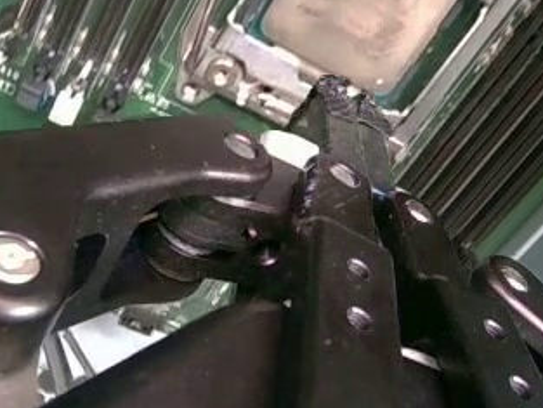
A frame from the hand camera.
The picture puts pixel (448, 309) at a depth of 9.5 centimeters.
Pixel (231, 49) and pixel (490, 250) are 11.4 centimeters apart.
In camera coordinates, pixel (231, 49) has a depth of 19.0 centimeters.
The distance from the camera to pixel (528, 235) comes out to 22.8 centimeters.
